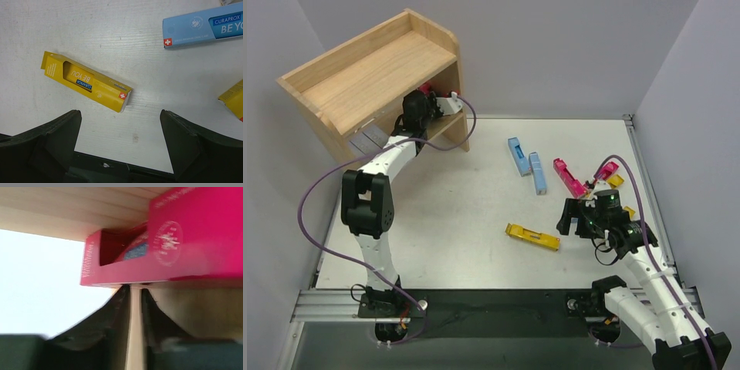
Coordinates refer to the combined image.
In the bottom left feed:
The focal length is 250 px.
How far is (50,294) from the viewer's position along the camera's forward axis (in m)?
0.426

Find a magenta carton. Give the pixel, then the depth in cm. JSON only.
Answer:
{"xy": [207, 230], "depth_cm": 7.1}

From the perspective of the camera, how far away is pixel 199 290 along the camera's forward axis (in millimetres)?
126

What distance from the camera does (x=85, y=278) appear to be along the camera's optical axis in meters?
0.179

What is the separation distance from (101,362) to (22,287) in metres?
0.383

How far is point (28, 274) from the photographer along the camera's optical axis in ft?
1.286

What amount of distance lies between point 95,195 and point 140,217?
0.110 feet

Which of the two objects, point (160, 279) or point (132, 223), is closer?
point (160, 279)

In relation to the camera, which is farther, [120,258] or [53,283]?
[53,283]

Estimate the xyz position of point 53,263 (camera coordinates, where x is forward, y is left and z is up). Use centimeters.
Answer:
(39.6, 10.4, 2.4)

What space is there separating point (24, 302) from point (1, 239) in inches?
4.49

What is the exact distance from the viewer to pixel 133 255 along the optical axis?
129 mm

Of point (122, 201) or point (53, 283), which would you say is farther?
point (53, 283)

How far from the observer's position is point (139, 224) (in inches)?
5.78

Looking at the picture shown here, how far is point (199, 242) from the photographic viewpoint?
0.243ft

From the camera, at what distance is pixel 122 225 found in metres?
0.152

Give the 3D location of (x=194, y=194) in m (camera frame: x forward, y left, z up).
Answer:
(0.079, -0.024, 0.028)

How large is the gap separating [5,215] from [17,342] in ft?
0.433
